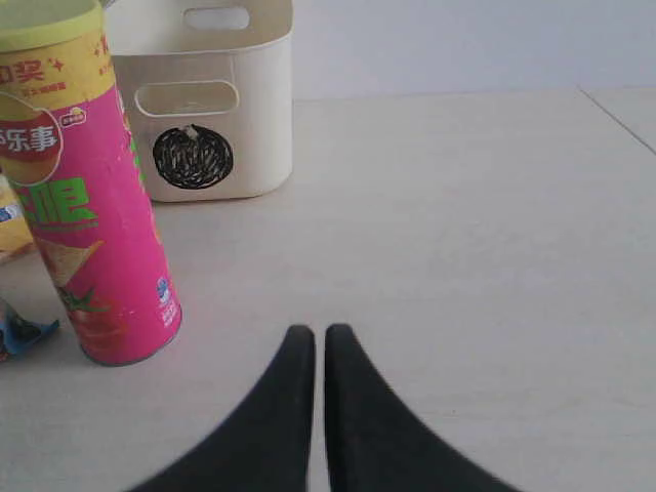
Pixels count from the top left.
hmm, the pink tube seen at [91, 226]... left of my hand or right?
left
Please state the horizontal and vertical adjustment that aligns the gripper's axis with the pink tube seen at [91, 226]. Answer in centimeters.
left: 12.0, down: 2.1
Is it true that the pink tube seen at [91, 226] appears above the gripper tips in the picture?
yes
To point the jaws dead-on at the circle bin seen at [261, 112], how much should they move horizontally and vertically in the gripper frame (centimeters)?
left: 4.9, up: 1.3
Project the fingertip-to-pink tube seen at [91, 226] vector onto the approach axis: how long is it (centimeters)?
14.8
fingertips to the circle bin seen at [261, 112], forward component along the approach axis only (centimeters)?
32.6
